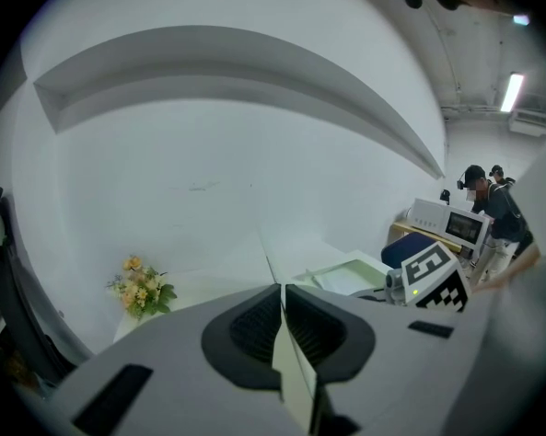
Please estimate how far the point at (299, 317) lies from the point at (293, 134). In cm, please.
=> 54.9 centimetres
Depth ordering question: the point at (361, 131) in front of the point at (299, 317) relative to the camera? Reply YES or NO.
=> NO
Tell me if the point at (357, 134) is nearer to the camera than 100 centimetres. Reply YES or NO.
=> YES
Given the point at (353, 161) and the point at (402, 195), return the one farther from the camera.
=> The point at (402, 195)
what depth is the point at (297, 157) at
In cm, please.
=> 50.4 centimetres
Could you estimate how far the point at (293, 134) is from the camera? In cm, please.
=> 47.2 centimetres
